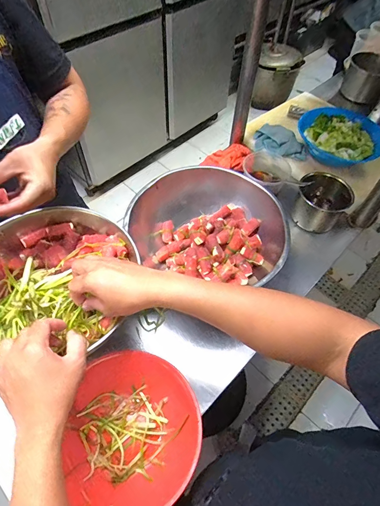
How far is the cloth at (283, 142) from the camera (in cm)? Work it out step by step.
Edge pixels: (252, 141), (307, 153)
True size: about 15.6 cm
Size in the image = sqrt((307 - 252)^2 + (153 - 141)^2) = 56 px
Focal length: about 320 px
Distance = focal length * true size / size in the image = 320 * 15.6 / 56 = 89.1 cm
